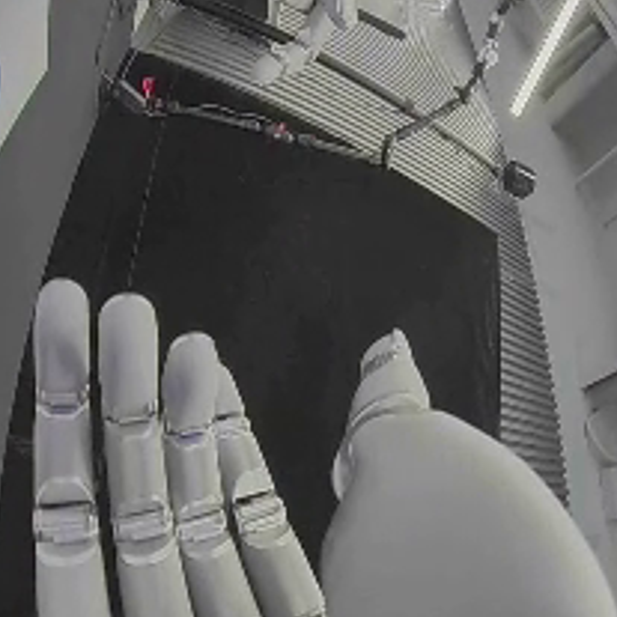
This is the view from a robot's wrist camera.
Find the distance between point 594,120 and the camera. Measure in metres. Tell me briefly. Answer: Around 2.63 metres.
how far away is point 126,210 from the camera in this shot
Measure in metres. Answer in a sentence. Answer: It's about 0.90 metres away.
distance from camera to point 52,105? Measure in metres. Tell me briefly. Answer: About 0.41 metres from the camera.
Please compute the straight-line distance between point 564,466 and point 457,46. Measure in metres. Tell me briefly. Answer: Roughly 2.23 metres in a straight line.
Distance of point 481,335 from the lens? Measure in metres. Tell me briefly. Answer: Depth: 1.29 metres.
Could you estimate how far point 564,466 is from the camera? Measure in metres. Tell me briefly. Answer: About 1.49 metres.
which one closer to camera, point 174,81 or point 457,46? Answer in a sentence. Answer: It's point 174,81.
